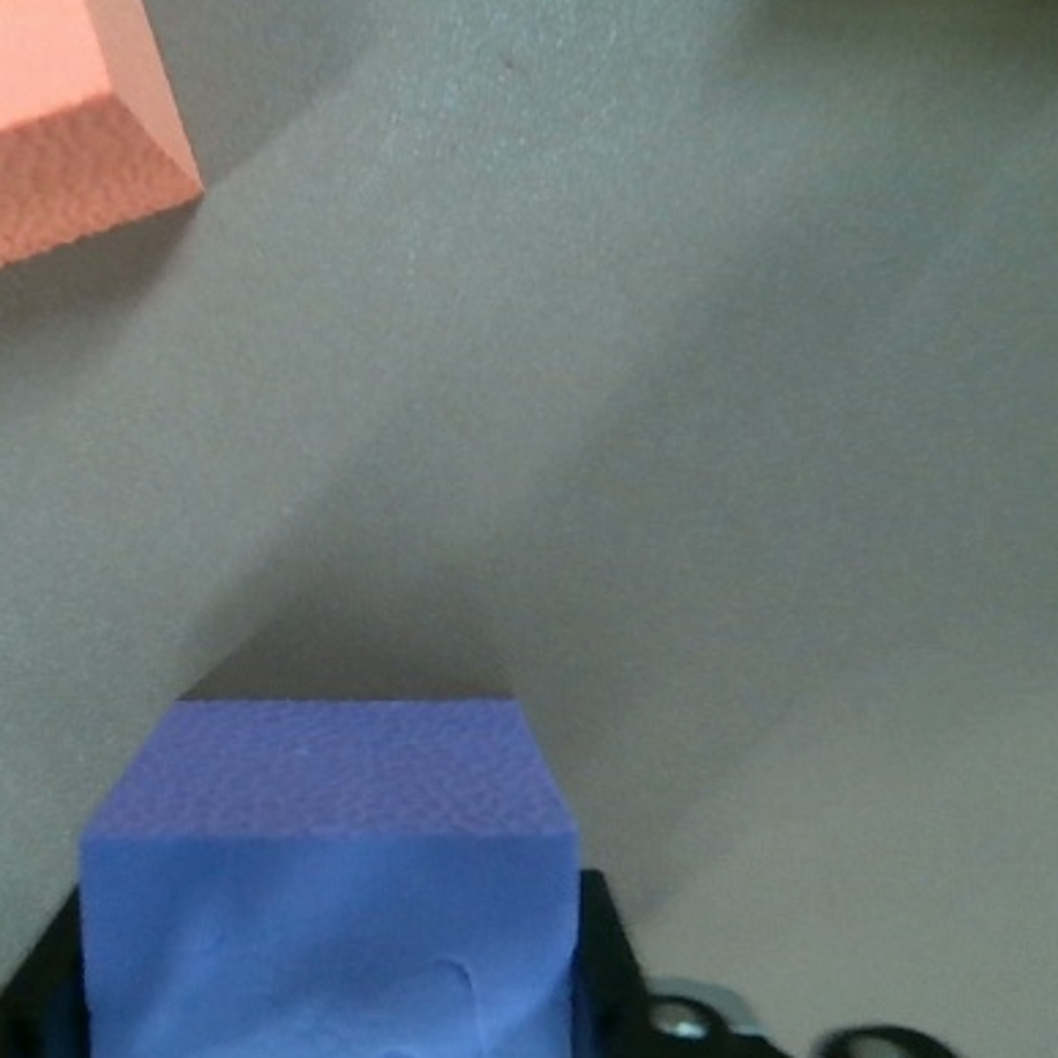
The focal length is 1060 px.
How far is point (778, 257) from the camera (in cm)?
17.7
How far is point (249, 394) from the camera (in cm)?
17.7
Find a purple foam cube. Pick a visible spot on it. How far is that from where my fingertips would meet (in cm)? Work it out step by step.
Where the fingertips would meet: pixel (343, 914), depth ≈ 16.4 cm
Purple foam cube: pixel (331, 887), depth ≈ 12.1 cm
Forward = object depth − fingertip depth = 12.1 − 16.4 = -4.3 cm
Right of the fingertips ≈ 0.1 cm
Down from the fingertips ≈ -1.9 cm
Distance = √(forward² + right² + down²) = √((-4.3)² + 0.1² + (-1.9)²) = 4.7 cm
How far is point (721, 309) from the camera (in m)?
0.178
